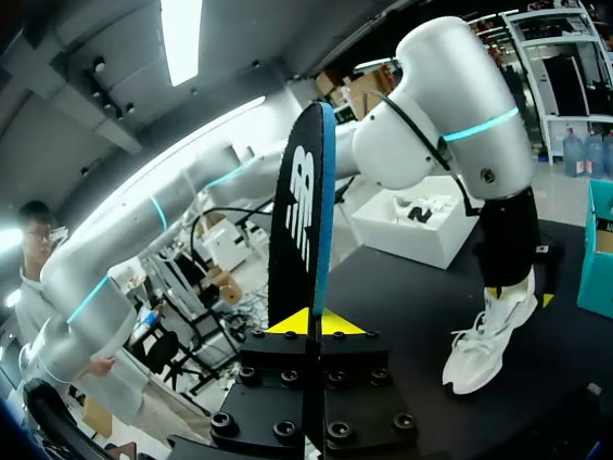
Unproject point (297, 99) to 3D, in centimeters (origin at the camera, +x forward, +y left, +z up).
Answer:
(458.0, 21.8, 294.0)

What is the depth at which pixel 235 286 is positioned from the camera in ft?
9.490

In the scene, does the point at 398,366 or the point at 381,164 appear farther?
the point at 398,366

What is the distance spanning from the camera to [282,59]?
13.963ft

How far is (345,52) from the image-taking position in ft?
12.353

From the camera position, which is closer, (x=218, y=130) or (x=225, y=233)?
(x=225, y=233)

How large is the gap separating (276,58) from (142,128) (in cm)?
328.1

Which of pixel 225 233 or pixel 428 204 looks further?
pixel 225 233

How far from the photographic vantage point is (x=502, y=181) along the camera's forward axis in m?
0.155

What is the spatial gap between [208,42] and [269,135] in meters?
2.415

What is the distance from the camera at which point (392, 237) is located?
68.4cm

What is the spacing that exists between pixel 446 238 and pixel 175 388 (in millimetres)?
2468

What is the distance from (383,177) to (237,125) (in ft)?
15.749

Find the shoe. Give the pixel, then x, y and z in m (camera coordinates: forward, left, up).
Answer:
(494,342), at (0.247, -0.304, -0.186)

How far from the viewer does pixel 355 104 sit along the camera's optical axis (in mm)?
3395

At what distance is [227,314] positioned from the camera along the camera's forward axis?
7.303 feet

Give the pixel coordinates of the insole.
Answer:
[298, 221]

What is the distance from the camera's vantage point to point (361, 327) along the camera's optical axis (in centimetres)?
55.8

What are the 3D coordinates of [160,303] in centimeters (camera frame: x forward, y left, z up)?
(174.5, 136.6, -68.1)
